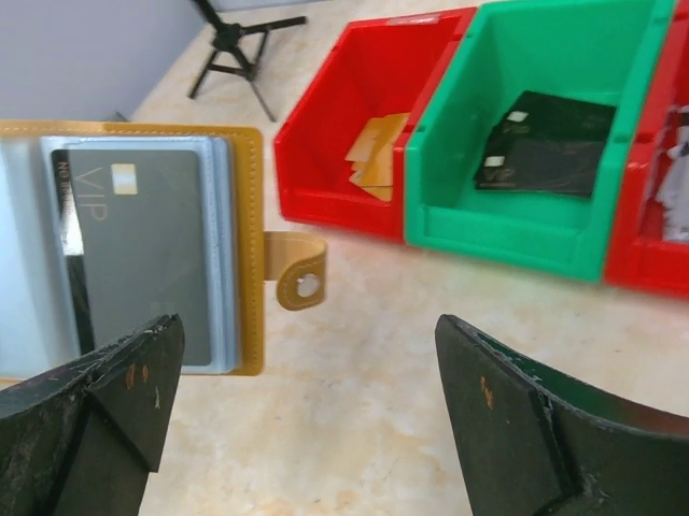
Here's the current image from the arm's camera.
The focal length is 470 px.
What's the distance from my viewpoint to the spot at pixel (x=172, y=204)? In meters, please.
0.167
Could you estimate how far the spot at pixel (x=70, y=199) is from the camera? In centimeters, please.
16.4
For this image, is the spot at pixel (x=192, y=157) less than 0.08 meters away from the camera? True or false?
false
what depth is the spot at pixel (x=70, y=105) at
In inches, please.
26.1
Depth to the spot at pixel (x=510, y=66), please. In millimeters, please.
369
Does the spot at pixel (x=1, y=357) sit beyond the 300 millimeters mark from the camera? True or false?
false
